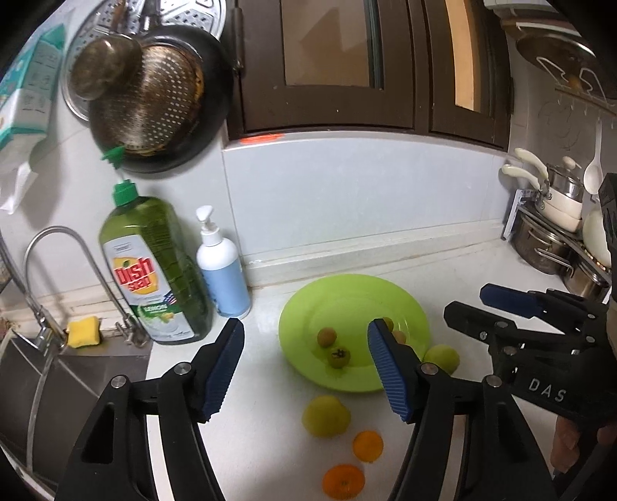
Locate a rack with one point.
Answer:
(555,227)

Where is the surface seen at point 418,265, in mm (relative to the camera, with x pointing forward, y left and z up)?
(459, -238, -8)

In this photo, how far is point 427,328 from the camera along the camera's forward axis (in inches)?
12.00

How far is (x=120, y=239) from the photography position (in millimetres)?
206

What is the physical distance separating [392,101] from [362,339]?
17.08 inches

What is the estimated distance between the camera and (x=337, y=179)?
366 mm

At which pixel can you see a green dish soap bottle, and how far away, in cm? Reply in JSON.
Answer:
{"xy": [154, 270], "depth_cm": 24.1}

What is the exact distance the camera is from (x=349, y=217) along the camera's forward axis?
0.413m

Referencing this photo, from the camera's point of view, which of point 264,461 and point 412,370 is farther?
point 264,461

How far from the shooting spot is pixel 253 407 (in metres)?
0.246

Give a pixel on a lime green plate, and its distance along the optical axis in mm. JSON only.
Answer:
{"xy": [347, 297], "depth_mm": 390}

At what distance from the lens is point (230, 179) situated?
1.073 feet

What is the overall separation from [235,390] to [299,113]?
1.442 feet

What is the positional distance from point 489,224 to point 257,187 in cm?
60.7

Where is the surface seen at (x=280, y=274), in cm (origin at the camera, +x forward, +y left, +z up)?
(42.9, 4.6, -2.3)

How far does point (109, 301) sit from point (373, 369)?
511 mm

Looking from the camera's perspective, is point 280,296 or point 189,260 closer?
point 189,260

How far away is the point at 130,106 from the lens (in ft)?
0.612

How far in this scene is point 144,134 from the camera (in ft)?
0.713

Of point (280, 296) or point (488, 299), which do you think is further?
point (280, 296)
